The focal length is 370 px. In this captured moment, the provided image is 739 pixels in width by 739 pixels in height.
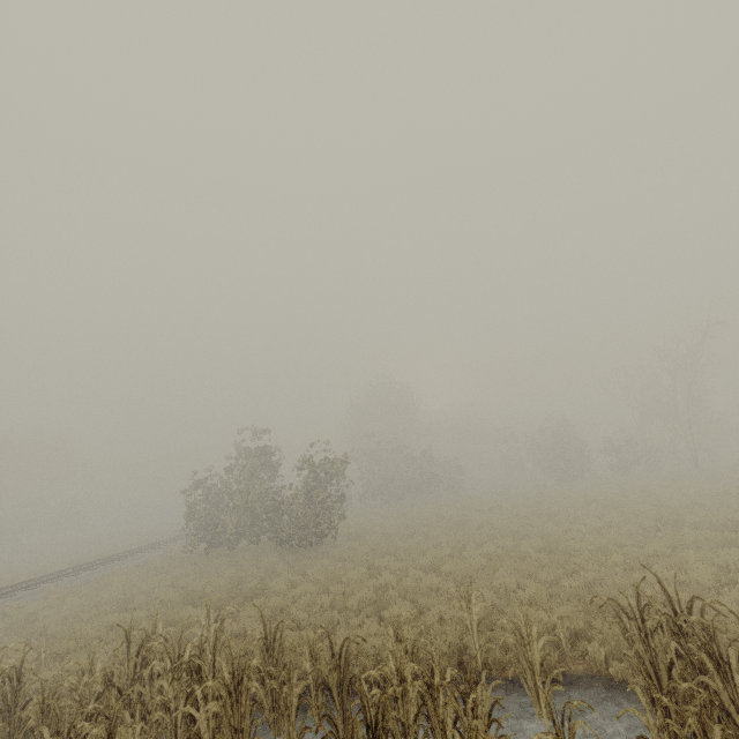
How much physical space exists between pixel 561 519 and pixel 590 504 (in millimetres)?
5574

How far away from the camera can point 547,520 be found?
759 inches

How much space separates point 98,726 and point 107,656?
20.2 ft

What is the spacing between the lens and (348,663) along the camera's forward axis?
5.78m

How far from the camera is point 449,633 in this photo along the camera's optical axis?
301 inches

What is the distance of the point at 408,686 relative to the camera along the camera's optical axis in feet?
15.0

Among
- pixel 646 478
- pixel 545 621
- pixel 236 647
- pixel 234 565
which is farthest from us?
pixel 646 478

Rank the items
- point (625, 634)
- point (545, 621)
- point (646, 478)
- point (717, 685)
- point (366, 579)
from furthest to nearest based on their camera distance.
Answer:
point (646, 478) > point (366, 579) > point (545, 621) > point (625, 634) > point (717, 685)

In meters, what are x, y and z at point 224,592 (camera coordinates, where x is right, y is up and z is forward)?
(-4.94, -7.62, 12.59)

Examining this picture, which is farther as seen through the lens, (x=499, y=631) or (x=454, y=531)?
(x=454, y=531)

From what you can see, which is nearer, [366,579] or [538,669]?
[538,669]

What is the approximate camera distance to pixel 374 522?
24.1 m

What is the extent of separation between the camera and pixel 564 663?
668 cm

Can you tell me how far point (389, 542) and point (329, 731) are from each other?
48.5 ft

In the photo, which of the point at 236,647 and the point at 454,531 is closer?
the point at 236,647

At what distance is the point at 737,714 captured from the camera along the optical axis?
405cm

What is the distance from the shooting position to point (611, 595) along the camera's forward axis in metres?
8.02

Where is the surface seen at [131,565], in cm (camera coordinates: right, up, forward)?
(-1374, -1128, 2130)

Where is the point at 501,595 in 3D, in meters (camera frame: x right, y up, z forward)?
(3.51, -6.00, 9.82)

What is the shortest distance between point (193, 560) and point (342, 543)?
9.23 metres

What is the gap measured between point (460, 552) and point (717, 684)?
1108cm
